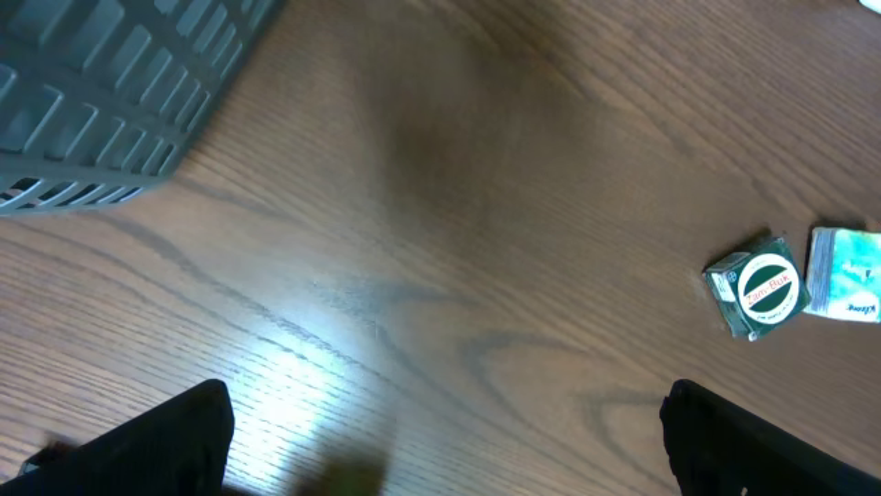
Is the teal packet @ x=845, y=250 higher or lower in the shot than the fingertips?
In the shot, the teal packet @ x=845, y=250 appears higher than the fingertips.
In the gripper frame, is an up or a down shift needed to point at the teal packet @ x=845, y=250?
Shift down.
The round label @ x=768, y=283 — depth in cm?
Its depth is about 35.3 cm.
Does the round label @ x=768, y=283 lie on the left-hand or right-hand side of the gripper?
Right, I think.
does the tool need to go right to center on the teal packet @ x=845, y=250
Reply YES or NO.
YES
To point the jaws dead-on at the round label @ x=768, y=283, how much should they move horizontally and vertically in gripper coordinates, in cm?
It's 25.9 cm right and 10.7 cm down.
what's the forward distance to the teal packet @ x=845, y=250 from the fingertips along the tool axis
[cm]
That'd be 25.5 cm.
